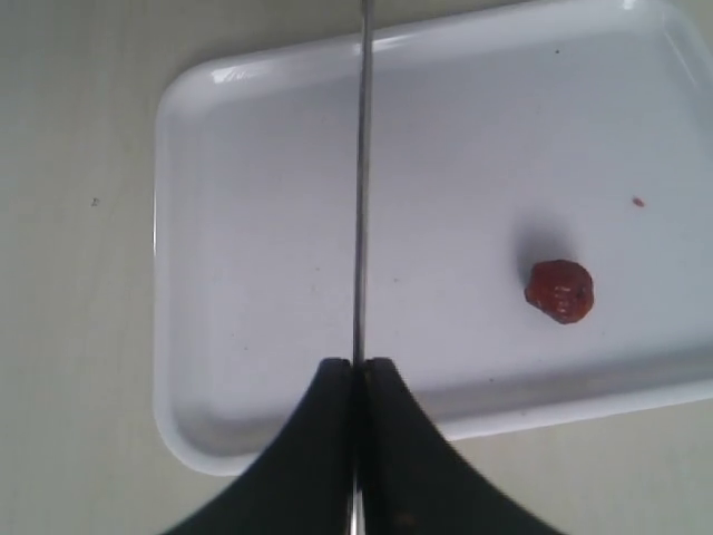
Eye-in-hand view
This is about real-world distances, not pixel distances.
The Euclidean distance from the spot at pixel x=156, y=475 to the spot at pixel x=279, y=392 measures 5.7 centimeters.
Looking at the spot at pixel x=59, y=447 and the spot at pixel x=426, y=113, what sits nearer the lens is the spot at pixel x=59, y=447.
Measured from the camera, the spot at pixel x=156, y=475 is 21.9 centimeters away.
In this image, the depth of the spot at pixel x=504, y=466 is roughly 20.7 centimeters.
The real-world distance between the spot at pixel x=504, y=466 and the spot at pixel x=373, y=268 is approximately 9.4 centimeters.
The spot at pixel x=373, y=268 lies at roughly 24.3 centimeters from the camera.
Seen from the camera, the spot at pixel x=458, y=400 lies at a depth of 21.6 centimeters.
